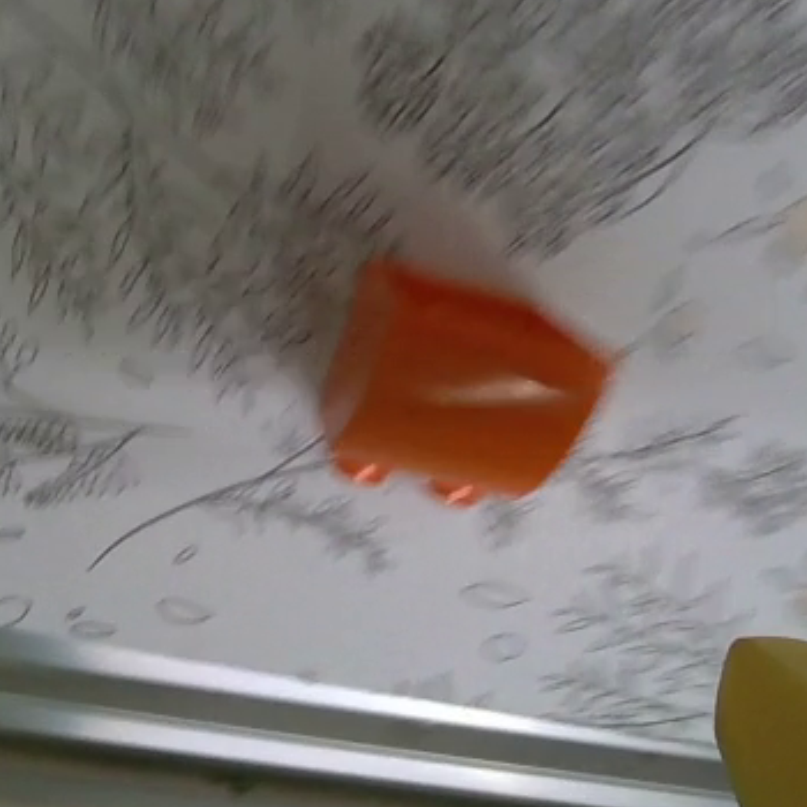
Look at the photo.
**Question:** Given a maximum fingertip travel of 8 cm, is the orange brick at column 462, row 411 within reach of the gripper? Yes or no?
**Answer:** Yes.

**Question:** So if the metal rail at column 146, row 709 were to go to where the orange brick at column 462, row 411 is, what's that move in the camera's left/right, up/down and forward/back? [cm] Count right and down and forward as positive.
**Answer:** (+5.3, -5.8, -3.8)

